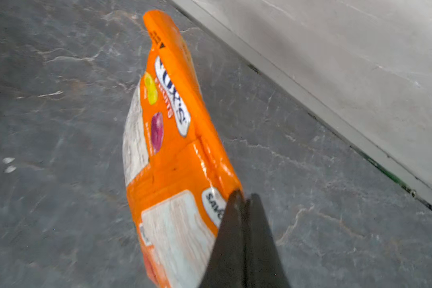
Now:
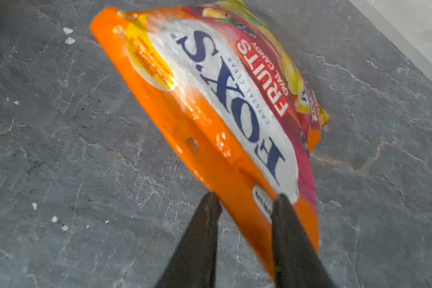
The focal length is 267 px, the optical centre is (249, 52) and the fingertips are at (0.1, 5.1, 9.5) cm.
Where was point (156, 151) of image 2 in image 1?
[89, 259]
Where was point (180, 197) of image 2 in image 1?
out of view
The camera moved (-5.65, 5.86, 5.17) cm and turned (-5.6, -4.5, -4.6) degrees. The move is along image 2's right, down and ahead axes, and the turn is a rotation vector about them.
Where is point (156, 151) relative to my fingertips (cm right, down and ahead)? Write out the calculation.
Same point in image 1: (89, 259)
Lens distortion: small, but non-square pixels can throw off triangulation
Depth ~ 18.5 cm
Right of the camera ~ -6.4 cm
Down from the camera ~ 6.4 cm
Offset = (right, down, depth) - fingertips = (-6.4, 6.4, 18.5) - (0.1, 5.1, 9.5) = (-6.5, 1.3, 9.0) cm
Is that point where the fingertips would close? no
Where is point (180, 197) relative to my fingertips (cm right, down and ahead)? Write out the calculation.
Same point in image 1: out of view, so can't triangulate
Depth ~ 18.3 cm
Right of the camera ~ -4.7 cm
Down from the camera ~ 9.3 cm
Offset = (right, down, depth) - fingertips = (-4.7, 9.3, 18.3) - (0.1, 5.1, 9.5) = (-4.8, 4.2, 8.8) cm
Is that point where the fingertips would close? no
